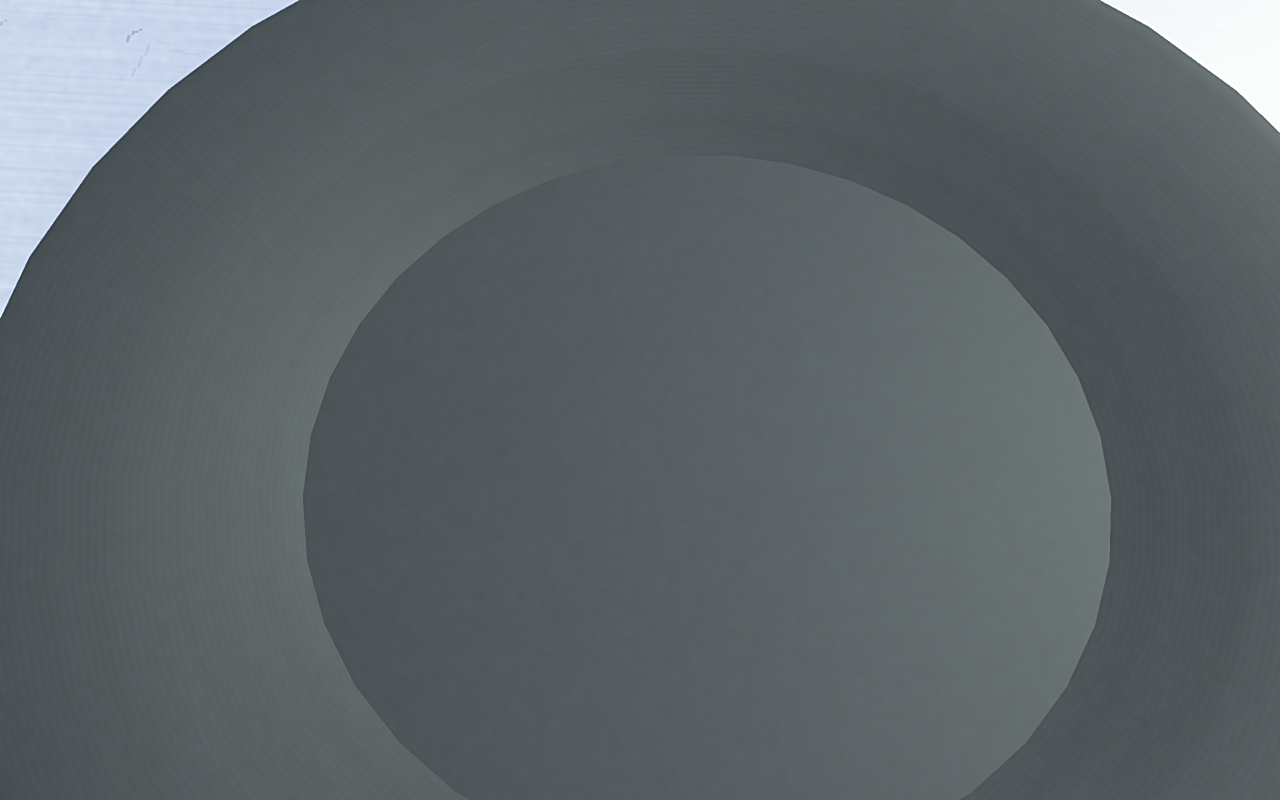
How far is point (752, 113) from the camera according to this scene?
0.812 feet

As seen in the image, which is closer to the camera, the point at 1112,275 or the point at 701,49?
the point at 1112,275

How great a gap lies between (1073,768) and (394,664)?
0.09 metres

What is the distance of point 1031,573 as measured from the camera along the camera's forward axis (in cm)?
20.9

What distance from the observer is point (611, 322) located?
0.23 metres

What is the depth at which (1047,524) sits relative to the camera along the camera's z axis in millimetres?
213

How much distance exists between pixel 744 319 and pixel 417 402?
5.0cm

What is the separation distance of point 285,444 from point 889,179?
103mm

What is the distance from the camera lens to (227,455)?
0.21 meters

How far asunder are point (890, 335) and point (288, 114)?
0.10m

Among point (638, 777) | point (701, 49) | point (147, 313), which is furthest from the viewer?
point (701, 49)

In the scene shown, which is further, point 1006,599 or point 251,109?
point 251,109

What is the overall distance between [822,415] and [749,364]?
14 mm

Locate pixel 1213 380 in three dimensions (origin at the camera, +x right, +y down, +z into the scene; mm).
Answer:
(82, -3, 217)

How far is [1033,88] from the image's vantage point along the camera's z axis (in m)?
0.24

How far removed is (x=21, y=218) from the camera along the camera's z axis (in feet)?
0.81

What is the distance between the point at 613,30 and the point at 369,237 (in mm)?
54

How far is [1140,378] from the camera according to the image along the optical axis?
22.1cm

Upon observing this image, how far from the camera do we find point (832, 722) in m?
0.20

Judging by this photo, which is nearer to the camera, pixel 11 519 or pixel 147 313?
pixel 11 519

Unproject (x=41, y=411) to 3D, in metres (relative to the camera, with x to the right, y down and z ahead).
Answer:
(-0.082, 0.002, 0.208)

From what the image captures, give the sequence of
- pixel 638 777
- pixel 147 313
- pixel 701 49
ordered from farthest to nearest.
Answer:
pixel 701 49 → pixel 147 313 → pixel 638 777

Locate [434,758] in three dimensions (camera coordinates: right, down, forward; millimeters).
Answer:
(-26, 46, 196)
